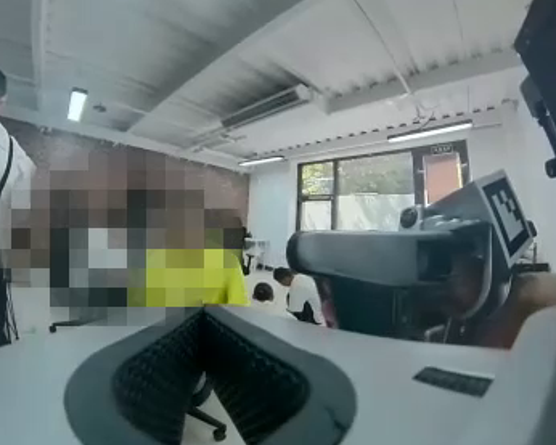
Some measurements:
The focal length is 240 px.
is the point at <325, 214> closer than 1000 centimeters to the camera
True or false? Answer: true
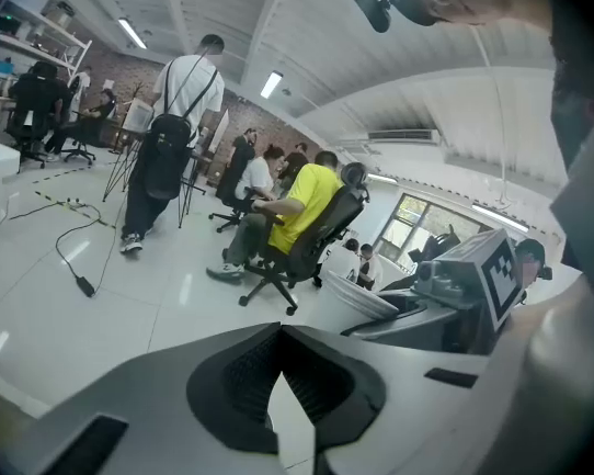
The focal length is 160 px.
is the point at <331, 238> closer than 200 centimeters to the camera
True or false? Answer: true
